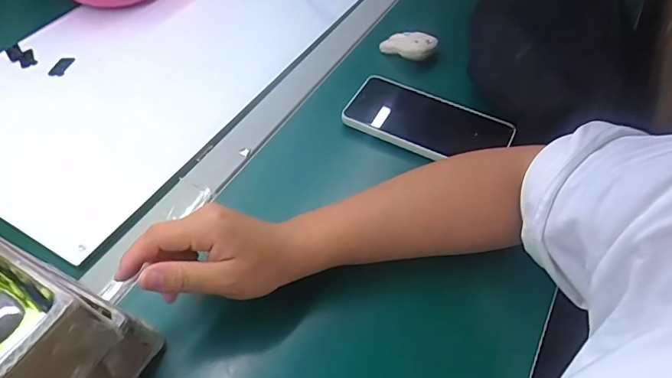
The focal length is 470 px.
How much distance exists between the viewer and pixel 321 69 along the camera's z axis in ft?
2.487

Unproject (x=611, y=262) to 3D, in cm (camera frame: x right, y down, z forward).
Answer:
(16.3, 4.3, 27.5)

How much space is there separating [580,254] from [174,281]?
263mm

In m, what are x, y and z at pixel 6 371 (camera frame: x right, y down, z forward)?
(-0.167, 0.093, 0.237)

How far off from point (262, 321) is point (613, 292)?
0.776 feet

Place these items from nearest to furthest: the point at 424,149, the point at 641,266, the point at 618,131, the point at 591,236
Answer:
the point at 641,266, the point at 591,236, the point at 618,131, the point at 424,149

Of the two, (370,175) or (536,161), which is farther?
(370,175)

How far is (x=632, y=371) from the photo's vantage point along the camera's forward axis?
0.227 metres

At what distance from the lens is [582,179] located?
302 millimetres

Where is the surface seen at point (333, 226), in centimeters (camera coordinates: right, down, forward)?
(-0.2, 2.8, 35.2)

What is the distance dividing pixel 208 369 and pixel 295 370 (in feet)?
0.210

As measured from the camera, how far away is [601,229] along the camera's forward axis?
0.279m

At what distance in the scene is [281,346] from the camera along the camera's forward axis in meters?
0.347

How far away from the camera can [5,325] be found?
0.287m

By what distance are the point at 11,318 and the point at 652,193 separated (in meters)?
0.383

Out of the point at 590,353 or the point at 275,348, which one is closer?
the point at 590,353

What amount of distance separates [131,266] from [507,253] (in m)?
0.283

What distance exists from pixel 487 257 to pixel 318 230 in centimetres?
14.3

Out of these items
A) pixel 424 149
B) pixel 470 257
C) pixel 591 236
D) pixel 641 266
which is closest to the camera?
pixel 641 266

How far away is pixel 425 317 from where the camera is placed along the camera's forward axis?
1.214 ft

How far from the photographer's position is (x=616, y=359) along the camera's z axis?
0.241m

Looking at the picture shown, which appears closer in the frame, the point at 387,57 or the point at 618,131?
the point at 618,131

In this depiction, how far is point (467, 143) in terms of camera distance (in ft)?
1.537
